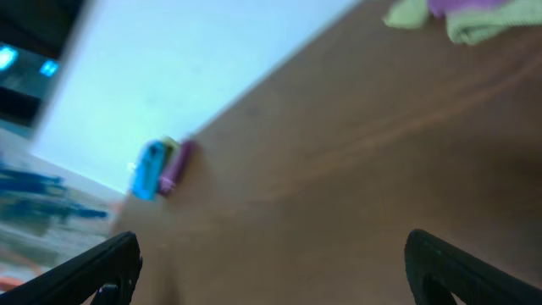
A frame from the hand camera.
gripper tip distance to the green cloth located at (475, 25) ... 12.0 inches.
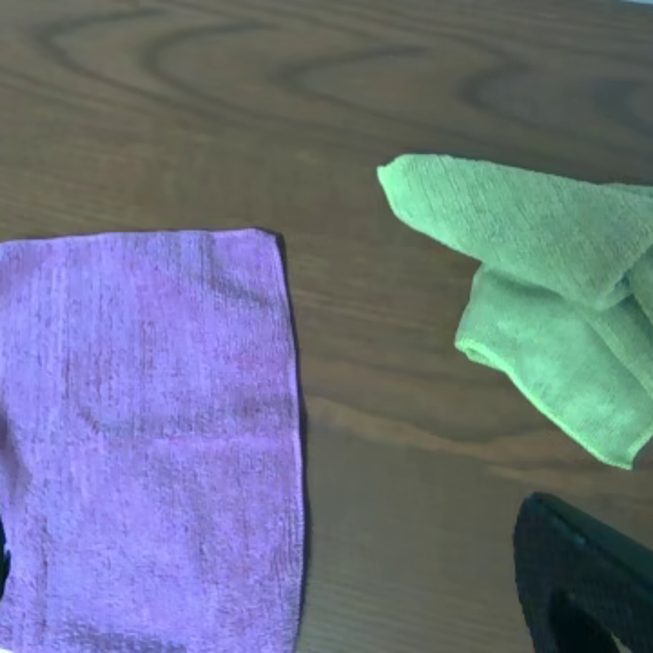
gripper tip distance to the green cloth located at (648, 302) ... 13.1 inches.
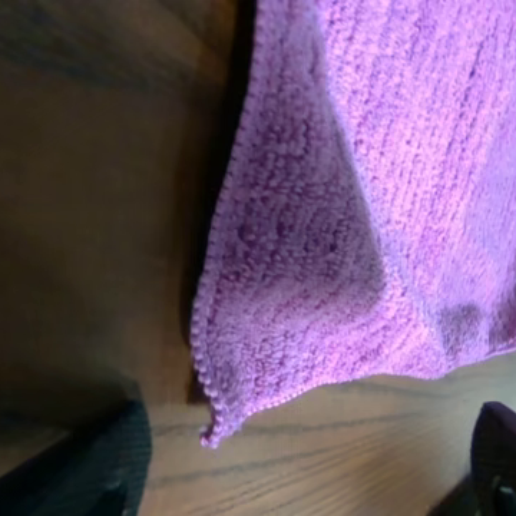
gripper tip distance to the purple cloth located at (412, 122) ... 3.9 inches.
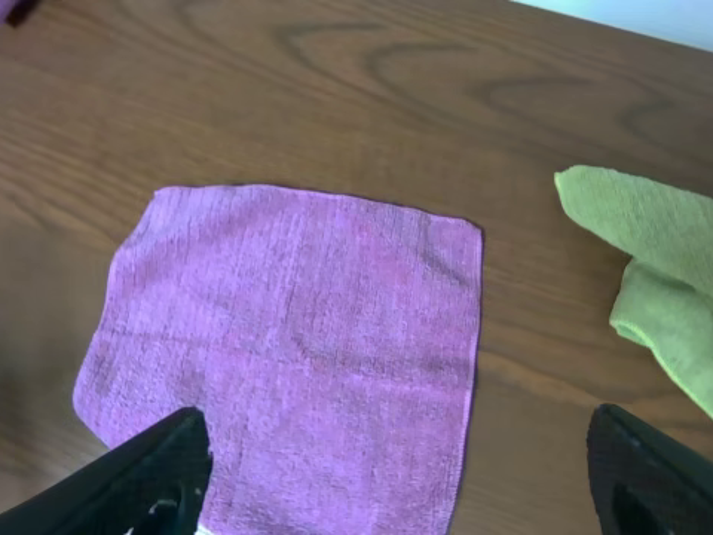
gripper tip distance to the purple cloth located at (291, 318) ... 12.1 inches.
